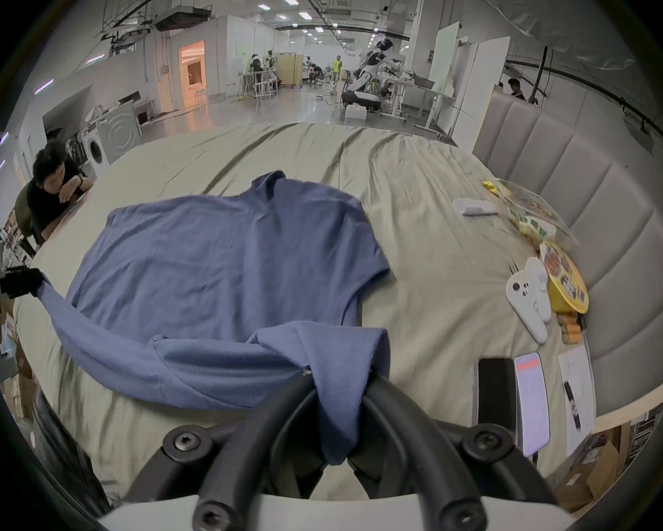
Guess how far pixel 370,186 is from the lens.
43.9cm
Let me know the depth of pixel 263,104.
346.0cm
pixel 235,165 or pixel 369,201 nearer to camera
pixel 369,201
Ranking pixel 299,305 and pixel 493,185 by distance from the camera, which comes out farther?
pixel 493,185
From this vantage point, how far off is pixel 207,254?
29.2cm
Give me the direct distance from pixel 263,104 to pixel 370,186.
471.2cm
